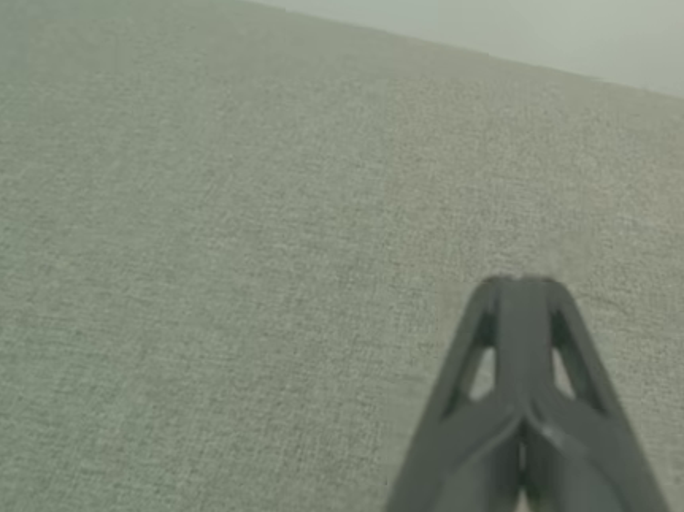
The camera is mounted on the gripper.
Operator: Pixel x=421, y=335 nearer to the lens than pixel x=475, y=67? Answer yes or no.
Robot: Yes
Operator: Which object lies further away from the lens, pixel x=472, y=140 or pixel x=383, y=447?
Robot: pixel x=472, y=140
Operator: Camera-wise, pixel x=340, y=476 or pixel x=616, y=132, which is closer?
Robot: pixel x=340, y=476
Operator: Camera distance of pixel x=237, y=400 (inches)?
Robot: 9.0
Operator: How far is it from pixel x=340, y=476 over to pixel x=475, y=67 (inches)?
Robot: 11.1
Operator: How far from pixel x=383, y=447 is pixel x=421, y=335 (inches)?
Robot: 1.7
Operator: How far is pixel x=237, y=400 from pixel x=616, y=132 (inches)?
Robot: 9.8
